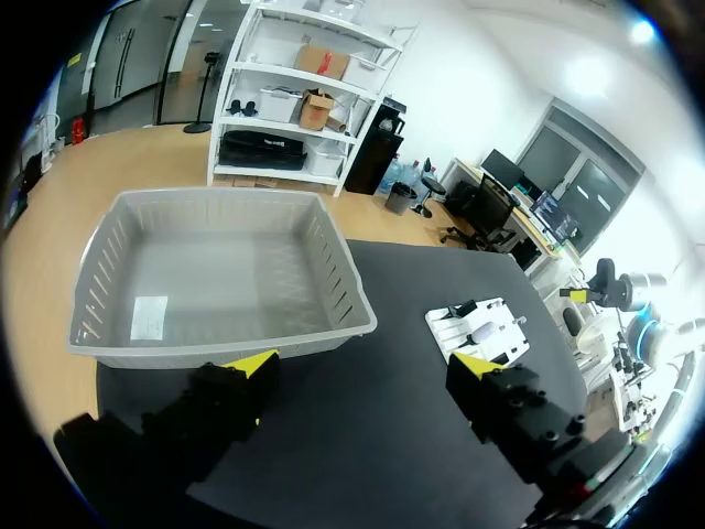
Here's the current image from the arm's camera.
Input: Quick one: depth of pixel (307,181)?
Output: 185.6 cm
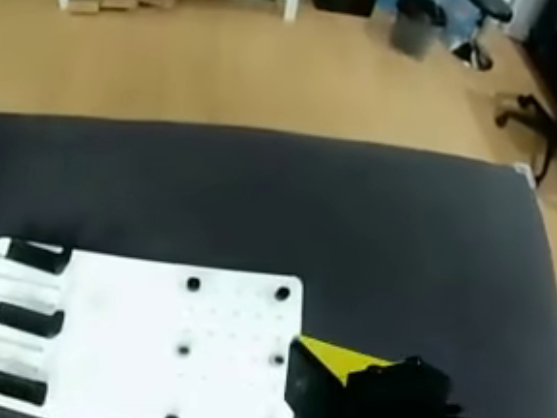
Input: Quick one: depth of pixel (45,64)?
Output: 147.2 cm
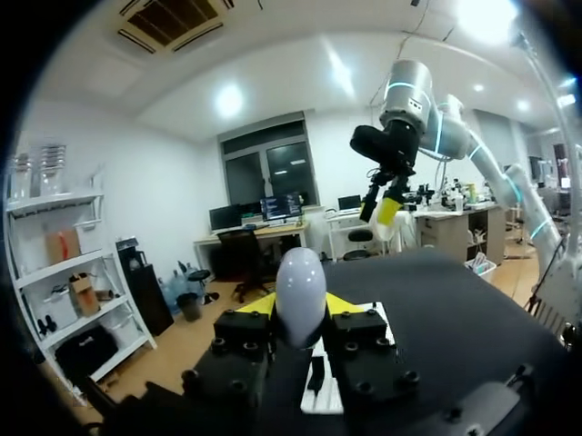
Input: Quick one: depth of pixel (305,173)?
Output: 306.1 cm
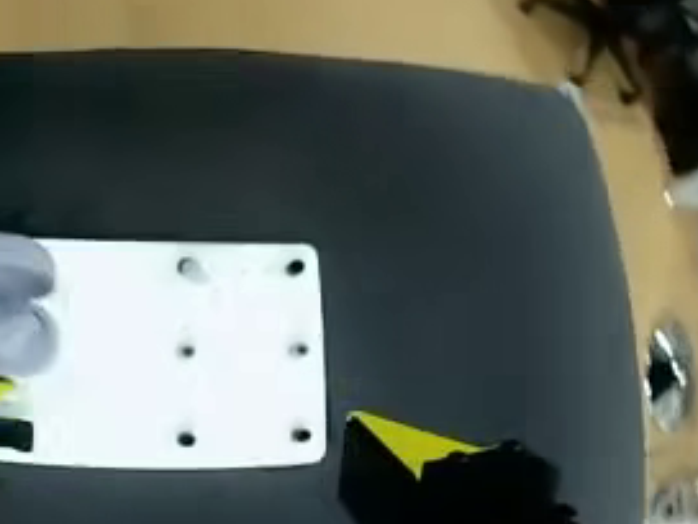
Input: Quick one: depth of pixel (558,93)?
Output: 60.1 cm
